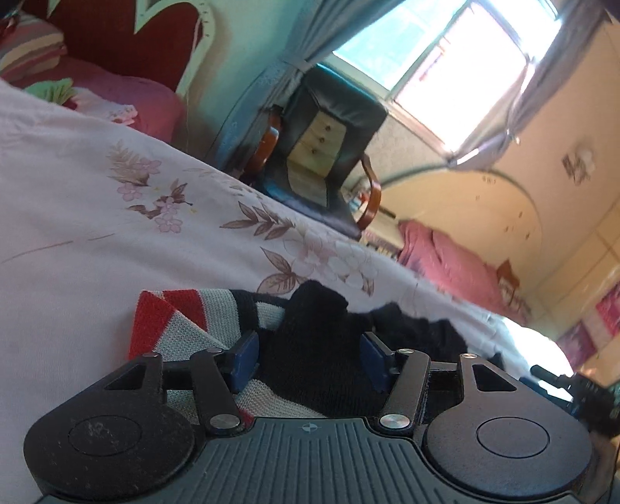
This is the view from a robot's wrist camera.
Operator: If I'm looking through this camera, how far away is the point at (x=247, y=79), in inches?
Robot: The camera is 43.6 in from the point at (x=247, y=79).
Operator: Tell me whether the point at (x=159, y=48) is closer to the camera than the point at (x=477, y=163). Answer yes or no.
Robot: yes
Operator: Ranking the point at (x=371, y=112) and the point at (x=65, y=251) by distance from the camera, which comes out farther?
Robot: The point at (x=371, y=112) is further.
